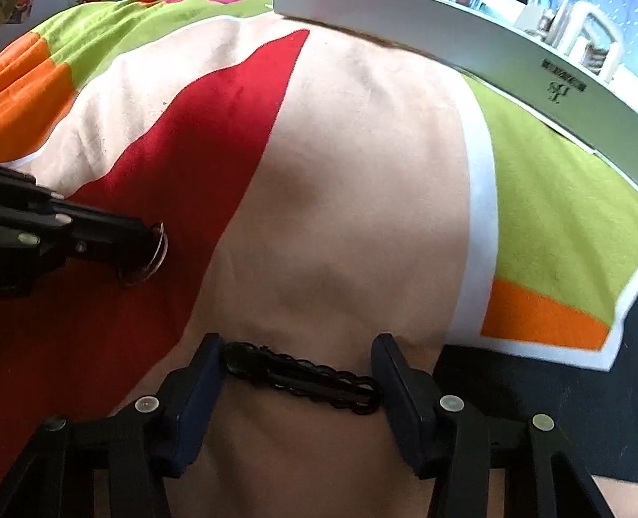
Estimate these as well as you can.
> Report the depth value at the point at (289, 265).
[A] 129 mm
[B] 78 mm
[A]
> Farther one, the point at (327, 52) or the point at (85, 279)?
[A] the point at (85, 279)
[B] the point at (327, 52)
[B]
> Give me the range from the camera to the point at (417, 136).
[A] 73 mm
[B] 228 mm
[C] 129 mm
[C]
> Along the viewing direction, how far away is the point at (379, 266)?
[A] 57 mm
[B] 123 mm
[C] 266 mm
[B]
> For the log: distance between the point at (85, 279) and the point at (379, 266)?
[A] 422 mm
[B] 780 mm
[C] 124 mm
[D] 229 mm
[C]
